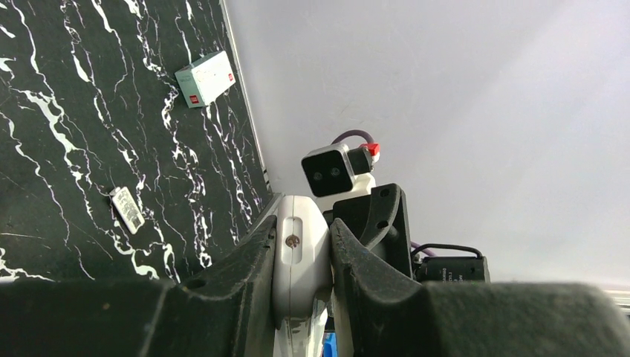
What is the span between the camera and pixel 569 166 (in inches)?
24.79

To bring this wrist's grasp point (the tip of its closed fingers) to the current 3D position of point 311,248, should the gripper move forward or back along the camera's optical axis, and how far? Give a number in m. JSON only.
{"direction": "back", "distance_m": 0.037}

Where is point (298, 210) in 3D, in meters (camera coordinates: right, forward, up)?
(-0.004, 0.121, -0.011)

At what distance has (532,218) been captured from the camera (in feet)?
2.312

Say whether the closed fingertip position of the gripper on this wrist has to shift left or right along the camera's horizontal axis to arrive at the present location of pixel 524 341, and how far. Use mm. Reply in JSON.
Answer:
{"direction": "right", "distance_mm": 23}

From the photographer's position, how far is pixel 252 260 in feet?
0.297

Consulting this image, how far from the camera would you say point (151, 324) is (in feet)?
0.111

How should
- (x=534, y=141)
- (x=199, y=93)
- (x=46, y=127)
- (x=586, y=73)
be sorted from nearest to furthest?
1. (x=46, y=127)
2. (x=199, y=93)
3. (x=586, y=73)
4. (x=534, y=141)

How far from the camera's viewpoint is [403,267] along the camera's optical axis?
0.740ft

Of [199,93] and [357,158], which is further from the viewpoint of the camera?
[199,93]

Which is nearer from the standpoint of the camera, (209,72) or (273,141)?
(209,72)

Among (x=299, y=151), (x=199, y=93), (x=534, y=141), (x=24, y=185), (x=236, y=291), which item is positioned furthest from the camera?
(x=299, y=151)

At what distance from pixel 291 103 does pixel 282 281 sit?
0.655 metres

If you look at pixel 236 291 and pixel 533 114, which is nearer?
pixel 236 291

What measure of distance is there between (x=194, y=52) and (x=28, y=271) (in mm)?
380

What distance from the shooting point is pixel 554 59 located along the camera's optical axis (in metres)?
0.553

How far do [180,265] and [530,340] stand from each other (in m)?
0.486

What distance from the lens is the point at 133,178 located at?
38.7cm

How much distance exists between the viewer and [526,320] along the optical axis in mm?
31

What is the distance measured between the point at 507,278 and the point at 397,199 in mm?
743

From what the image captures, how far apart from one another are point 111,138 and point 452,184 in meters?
0.649

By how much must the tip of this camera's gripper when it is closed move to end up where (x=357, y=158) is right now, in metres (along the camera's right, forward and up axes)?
(0.046, 0.139, 0.039)

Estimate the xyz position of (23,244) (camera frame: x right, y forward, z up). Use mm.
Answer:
(-245, 272, -54)

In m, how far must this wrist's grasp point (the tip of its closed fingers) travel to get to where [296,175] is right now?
0.663

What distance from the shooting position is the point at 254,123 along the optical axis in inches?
30.36

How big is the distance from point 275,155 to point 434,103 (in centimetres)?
37.8

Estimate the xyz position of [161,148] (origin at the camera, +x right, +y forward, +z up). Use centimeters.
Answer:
(-20.1, 43.6, 4.5)
